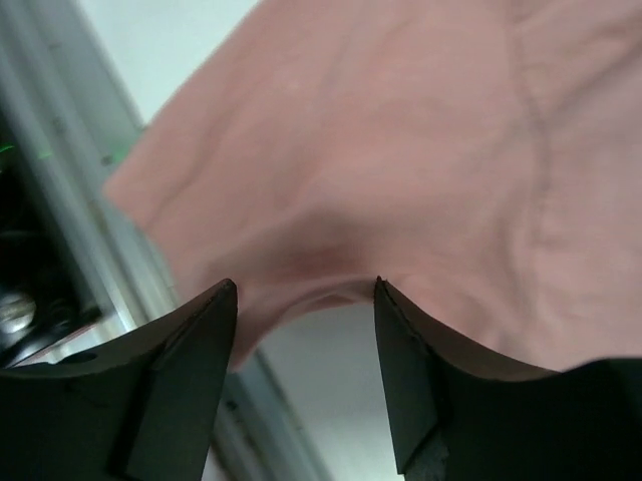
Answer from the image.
How far do I need to slide sideways to line up with the pink cloth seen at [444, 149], in centimetres? Format: JSON Positive means left.
Answer: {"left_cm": -5.6}
The pink cloth: still ahead of the fingertips after they advance 3 centimeters in the direction they face? Format: JSON
Answer: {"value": true}
